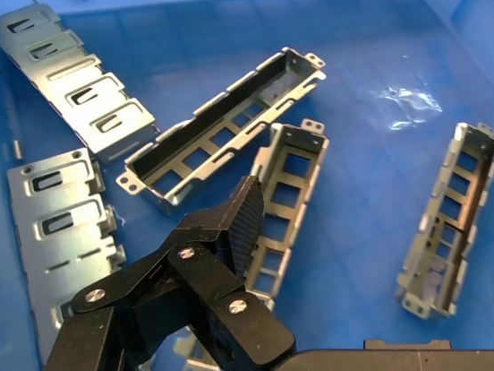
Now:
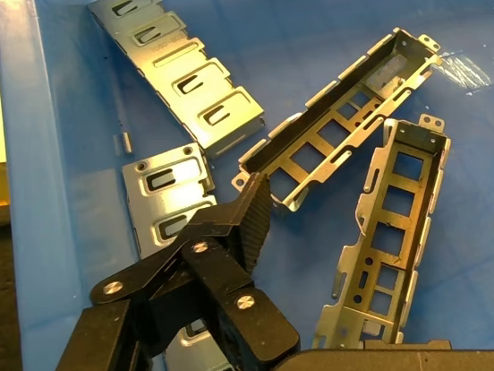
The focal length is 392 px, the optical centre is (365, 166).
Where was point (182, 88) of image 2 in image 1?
[75, 99]
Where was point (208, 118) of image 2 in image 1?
[101, 126]
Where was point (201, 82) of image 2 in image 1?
[96, 94]
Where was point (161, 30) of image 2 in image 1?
[58, 47]
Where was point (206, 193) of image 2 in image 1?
[93, 192]
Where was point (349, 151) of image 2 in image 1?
[231, 153]
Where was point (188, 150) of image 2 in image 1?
[77, 155]
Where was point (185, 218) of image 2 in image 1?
[70, 215]
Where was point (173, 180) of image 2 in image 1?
[59, 182]
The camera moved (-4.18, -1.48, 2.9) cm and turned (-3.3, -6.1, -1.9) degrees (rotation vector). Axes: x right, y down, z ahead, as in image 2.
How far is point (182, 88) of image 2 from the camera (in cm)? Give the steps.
Match in image 1: (75, 99)
Lens distortion: small
Without the rotation = (75, 99) rotated by (3.3, 6.1, 1.9) degrees = (135, 72)
Parallax in x = 135 - 182 = -47 px
Pixels from centre = 135 - 365 = -230 px
Depth = (focal length × move right - pixels from centre × move ahead) / parallax = (392 × (-4.18) - (-230) × 2.9) / (-47) = (-1638.56 - (-667)) / (-47) = -971.56 / (-47) = 20.7 cm
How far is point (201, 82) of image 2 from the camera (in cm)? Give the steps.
Match in image 1: (96, 94)
Lens distortion: small
Without the rotation = (96, 94) rotated by (3.3, 6.1, 1.9) degrees = (153, 68)
Parallax in x = 153 - 201 = -48 px
Pixels from centre = 153 - 365 = -212 px
Depth = (focal length × move right - pixels from centre × move ahead) / parallax = (392 × (-4.18) - (-212) × 2.9) / (-48) = (-1638.56 - (-614.8)) / (-48) = -1023.76 / (-48) = 21.3 cm
